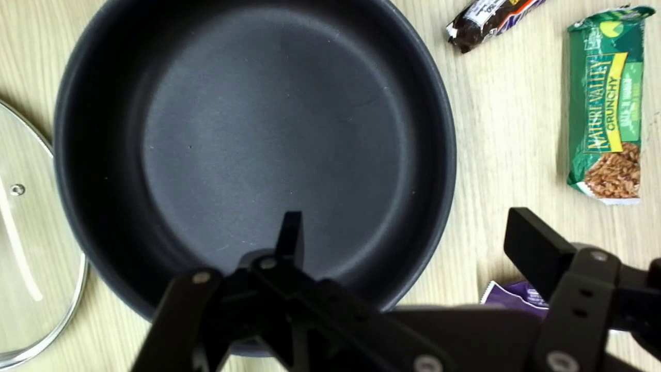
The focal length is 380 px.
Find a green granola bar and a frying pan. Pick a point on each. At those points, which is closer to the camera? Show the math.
Green granola bar: at (607, 35), depth: about 25.2 cm
Frying pan: at (251, 109), depth: about 30.7 cm
Depths: 25.2 < 30.7
Closer to the camera: green granola bar
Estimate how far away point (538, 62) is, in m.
0.281
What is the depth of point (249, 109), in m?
0.307
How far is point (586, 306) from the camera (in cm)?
8.4
